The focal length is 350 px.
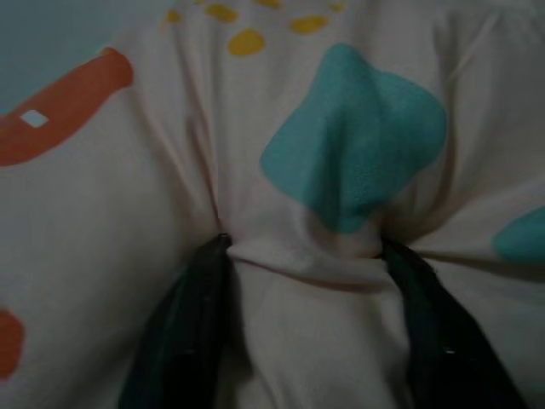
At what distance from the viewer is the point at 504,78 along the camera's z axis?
0.099 metres

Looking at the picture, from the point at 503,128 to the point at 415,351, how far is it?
67 millimetres

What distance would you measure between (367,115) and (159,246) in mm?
64

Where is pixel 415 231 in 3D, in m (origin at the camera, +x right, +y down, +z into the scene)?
(0.042, 0.009, 0.103)

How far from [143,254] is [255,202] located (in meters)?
0.032

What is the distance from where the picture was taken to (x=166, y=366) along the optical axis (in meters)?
0.066

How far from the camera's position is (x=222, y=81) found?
103mm

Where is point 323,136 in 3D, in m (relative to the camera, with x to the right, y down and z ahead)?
(0.012, -0.015, 0.082)

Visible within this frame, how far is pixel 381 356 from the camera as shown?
76mm

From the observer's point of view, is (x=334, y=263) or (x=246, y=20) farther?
(x=246, y=20)

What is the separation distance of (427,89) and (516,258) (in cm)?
5.0

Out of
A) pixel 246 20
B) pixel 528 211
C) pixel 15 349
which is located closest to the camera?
pixel 15 349

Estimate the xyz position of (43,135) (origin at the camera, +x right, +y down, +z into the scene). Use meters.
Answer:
(-0.070, -0.019, 0.102)

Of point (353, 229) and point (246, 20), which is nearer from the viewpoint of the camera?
point (353, 229)

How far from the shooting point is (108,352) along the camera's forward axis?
0.262 ft

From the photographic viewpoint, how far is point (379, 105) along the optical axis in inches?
3.48

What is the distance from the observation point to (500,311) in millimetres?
87

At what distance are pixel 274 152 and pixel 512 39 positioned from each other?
8.3 centimetres

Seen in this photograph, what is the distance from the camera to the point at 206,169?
102 millimetres

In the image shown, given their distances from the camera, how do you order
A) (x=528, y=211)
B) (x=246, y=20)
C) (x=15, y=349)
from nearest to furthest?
(x=15, y=349) < (x=528, y=211) < (x=246, y=20)

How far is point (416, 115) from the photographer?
90 millimetres
